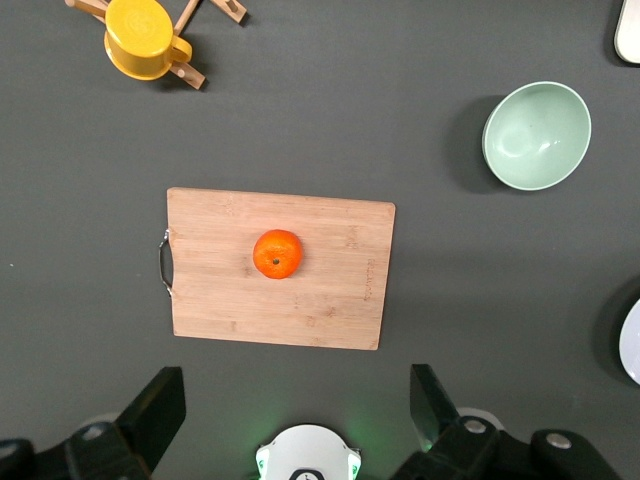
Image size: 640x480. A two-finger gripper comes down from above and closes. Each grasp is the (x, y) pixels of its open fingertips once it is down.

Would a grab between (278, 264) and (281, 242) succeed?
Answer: No

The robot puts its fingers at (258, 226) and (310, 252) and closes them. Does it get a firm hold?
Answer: No

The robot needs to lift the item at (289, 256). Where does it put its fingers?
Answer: [[249, 241], [307, 264]]

